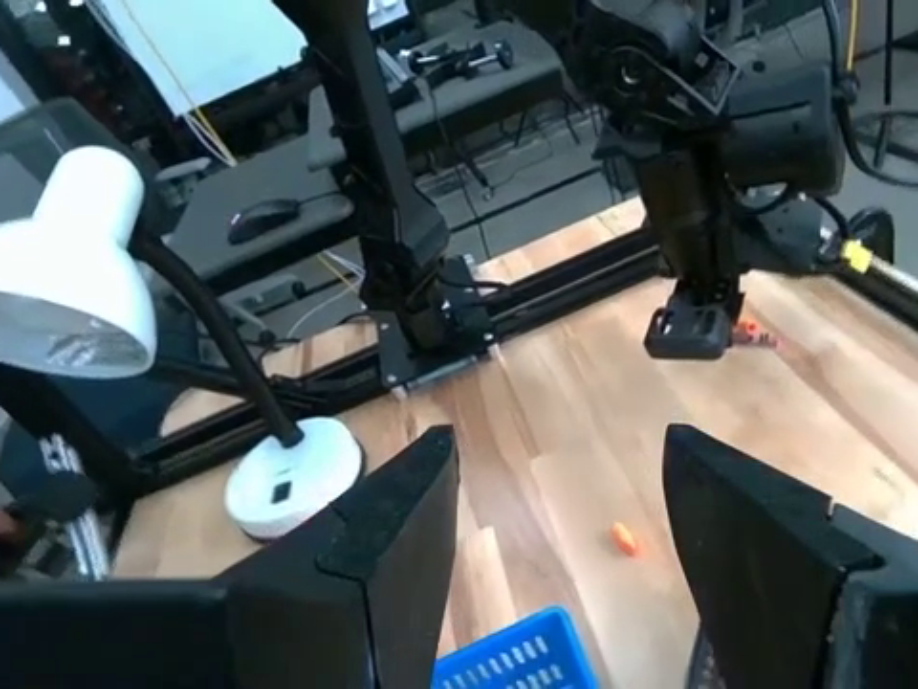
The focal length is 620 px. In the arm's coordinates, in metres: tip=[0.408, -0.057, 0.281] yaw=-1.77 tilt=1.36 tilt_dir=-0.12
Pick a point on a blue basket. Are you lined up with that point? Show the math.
Blue basket: pixel (530, 657)
Where the gripper would land, going straight down: below the picture
Offset right in the picture ~ -0.083 m
Offset up in the picture ~ 0.111 m
Picture right, in the arm's axes = (cos(yaw), sin(yaw)) = (cos(-1.77), sin(-1.77)) = (-0.198, -0.980)
Picture up, in the arm's axes = (-sin(yaw), cos(yaw)) = (0.980, -0.198)
Move = offset right * picture right + offset up * picture up = -0.083 * (-0.198, -0.980) + 0.111 * (0.980, -0.198) = (0.125, 0.059) m
Target = tip + move = (0.408, -0.057) + (0.125, 0.059) = (0.533, 0.002) m
Length of the move = sqrt(0.125**2 + 0.059**2) = 0.138 m
Lined up (within 0.02 m)? 0.138 >= 0.02, so no
